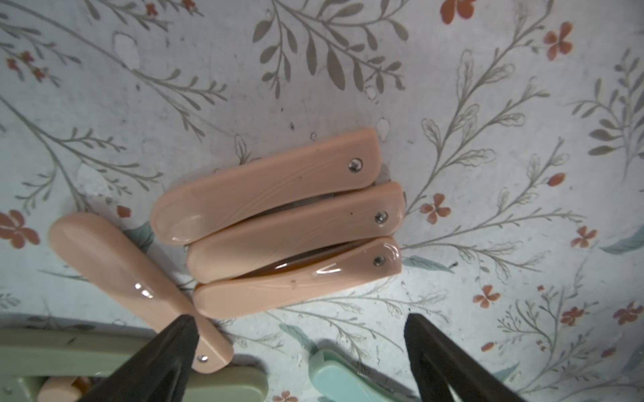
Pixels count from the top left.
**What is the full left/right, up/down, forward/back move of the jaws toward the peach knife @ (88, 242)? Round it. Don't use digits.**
four inches left, one inch up, one inch forward

